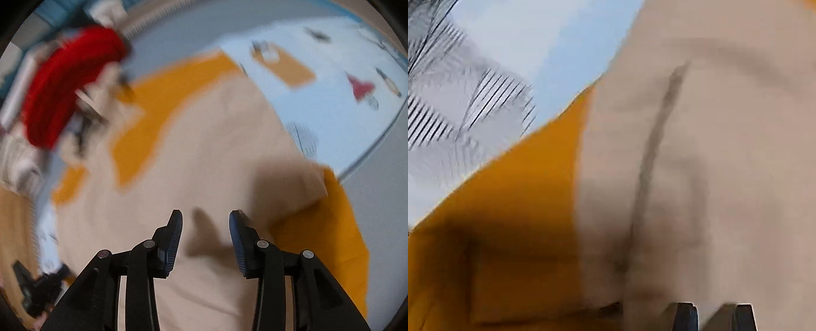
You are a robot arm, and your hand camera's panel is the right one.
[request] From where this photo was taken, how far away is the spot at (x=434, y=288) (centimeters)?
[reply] 11.5 centimeters
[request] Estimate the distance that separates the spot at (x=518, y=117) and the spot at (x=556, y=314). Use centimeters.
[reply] 8.6 centimeters
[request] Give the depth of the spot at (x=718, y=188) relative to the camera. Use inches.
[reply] 5.1 inches
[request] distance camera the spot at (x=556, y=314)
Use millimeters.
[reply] 115 millimeters
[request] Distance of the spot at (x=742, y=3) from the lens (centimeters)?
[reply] 15.9 centimeters
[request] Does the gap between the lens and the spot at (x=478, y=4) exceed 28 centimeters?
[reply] Nope
